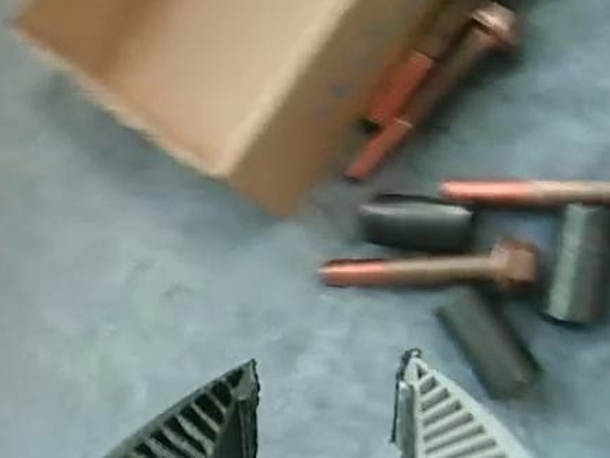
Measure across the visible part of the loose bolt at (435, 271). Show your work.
Actual size ≈ 7.3 cm
Edge pixels: (325, 283), (536, 260)
Size in the image = √((536 − 325)² + (283 − 260)²) = 212 px
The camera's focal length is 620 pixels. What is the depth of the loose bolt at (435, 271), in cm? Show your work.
Depth = focal length × actual size / size in the image = 620 × 7.3 / 212 = 21.3 cm
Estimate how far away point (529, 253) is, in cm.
19.0
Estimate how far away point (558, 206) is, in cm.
19.5
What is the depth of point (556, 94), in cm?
20.7
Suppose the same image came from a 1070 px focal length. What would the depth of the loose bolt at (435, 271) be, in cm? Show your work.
Depth = focal length × actual size / size in the image = 1070 × 7.3 / 212 = 36.8 cm
